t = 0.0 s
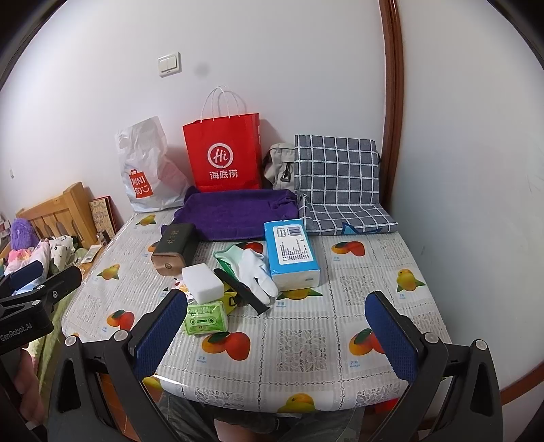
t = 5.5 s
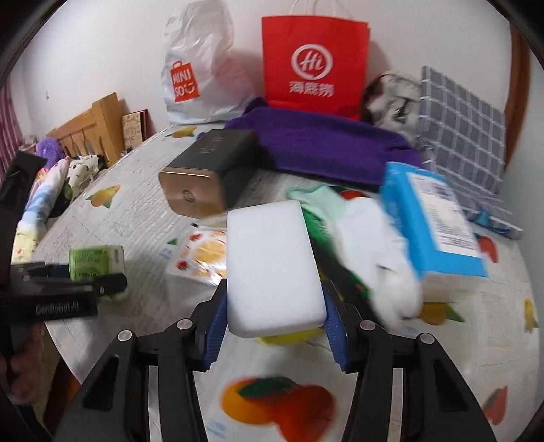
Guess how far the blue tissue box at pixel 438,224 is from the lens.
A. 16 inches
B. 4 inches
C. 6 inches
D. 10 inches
C.
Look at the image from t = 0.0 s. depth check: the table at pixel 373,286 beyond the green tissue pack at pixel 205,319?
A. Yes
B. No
A.
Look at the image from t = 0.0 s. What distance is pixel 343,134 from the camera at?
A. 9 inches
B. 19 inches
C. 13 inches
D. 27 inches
D.
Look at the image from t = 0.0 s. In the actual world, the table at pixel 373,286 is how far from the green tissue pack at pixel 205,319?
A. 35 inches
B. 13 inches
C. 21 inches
B.
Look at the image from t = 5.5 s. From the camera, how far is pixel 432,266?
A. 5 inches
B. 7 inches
A.
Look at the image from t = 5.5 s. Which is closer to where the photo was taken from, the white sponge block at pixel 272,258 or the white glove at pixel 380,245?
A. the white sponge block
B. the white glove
A.
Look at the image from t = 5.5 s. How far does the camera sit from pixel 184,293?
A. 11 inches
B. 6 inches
B.
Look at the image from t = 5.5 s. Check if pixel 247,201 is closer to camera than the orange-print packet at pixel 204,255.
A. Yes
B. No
B.
